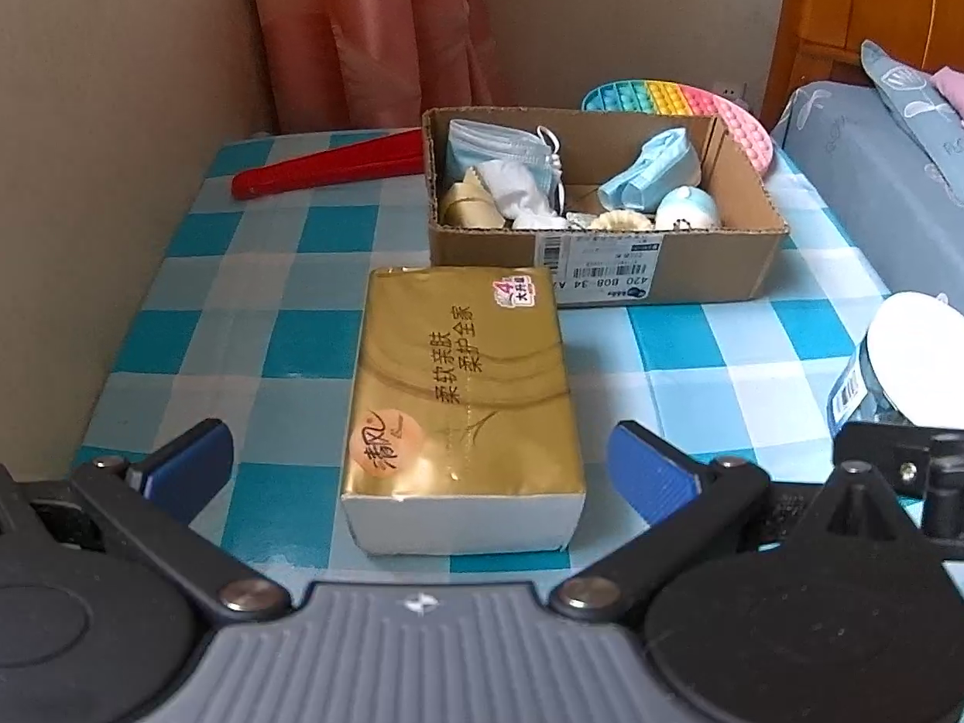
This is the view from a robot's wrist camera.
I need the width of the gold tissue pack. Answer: 0.092 meters.
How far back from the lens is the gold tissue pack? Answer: 0.215 meters.
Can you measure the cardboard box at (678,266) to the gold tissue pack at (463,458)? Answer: 0.192 meters.
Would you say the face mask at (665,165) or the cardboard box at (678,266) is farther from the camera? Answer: The face mask.
